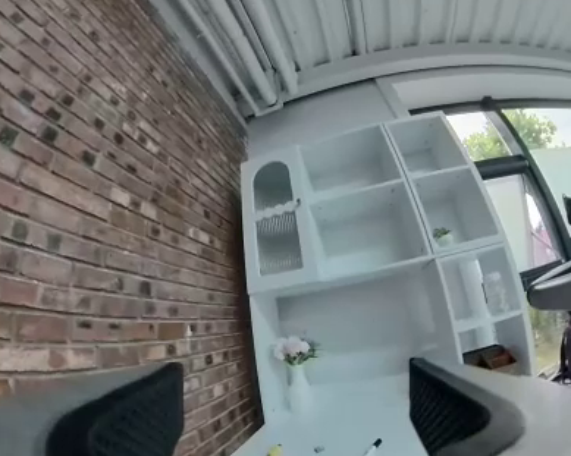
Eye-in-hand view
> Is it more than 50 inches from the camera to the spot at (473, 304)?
no
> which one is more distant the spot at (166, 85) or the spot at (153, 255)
the spot at (166, 85)
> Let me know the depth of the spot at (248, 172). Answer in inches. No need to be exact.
approx. 42 inches
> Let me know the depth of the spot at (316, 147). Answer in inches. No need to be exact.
approx. 40 inches
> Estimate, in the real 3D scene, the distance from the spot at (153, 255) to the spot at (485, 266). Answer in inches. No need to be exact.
approx. 48 inches
